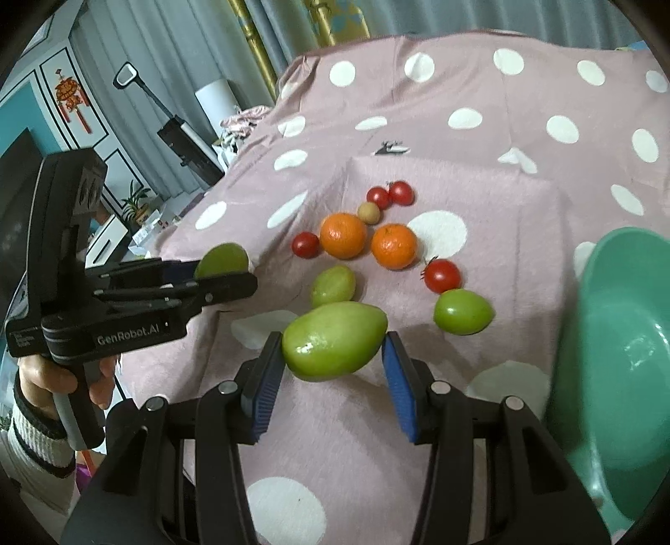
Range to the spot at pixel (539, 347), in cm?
12.0 cm

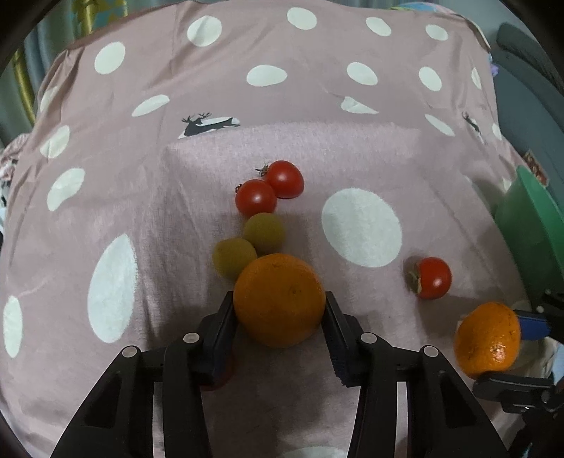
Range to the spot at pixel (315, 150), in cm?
17.5 cm

